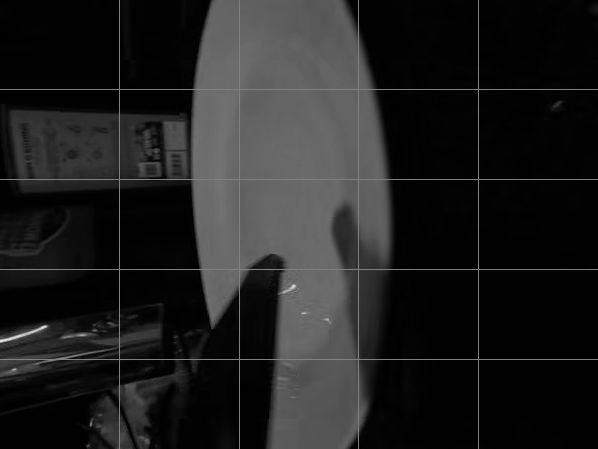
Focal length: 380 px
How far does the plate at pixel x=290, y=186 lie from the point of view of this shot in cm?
16.2cm
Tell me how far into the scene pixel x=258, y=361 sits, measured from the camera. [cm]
7.0cm
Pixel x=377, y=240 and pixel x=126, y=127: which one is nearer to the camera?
pixel x=377, y=240
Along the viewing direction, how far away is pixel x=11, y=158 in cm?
29.9cm
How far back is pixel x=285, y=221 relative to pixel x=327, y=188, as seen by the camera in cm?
3.5cm
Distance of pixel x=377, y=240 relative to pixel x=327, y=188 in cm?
5.3cm
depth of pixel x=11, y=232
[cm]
27.2cm
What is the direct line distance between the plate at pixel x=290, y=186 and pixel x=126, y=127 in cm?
23.5cm
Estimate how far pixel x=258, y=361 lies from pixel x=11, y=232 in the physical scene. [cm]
28.7cm
